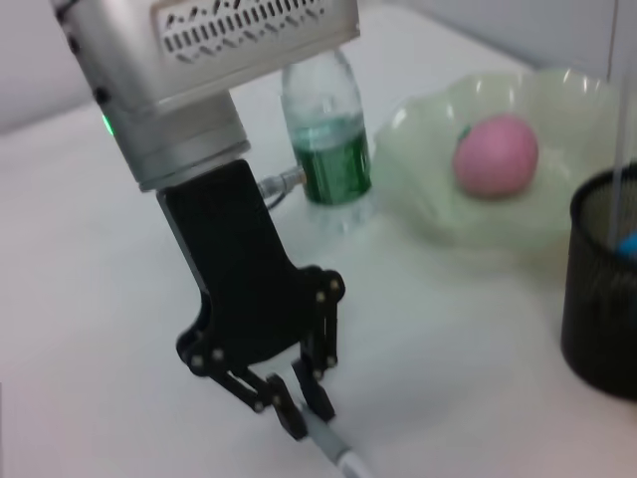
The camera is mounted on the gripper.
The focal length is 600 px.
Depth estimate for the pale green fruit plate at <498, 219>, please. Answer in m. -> It's roughly 0.474 meters from the lens.
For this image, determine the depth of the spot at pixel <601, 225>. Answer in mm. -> Roughly 347 millimeters from the viewpoint.
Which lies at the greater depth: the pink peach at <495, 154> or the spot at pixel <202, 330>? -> The pink peach at <495, 154> is the more distant one.
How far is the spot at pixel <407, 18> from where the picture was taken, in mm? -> I'd say 826 millimeters.
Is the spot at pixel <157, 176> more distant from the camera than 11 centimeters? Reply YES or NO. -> YES.
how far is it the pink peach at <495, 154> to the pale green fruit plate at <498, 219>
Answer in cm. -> They're about 5.1 centimeters apart.
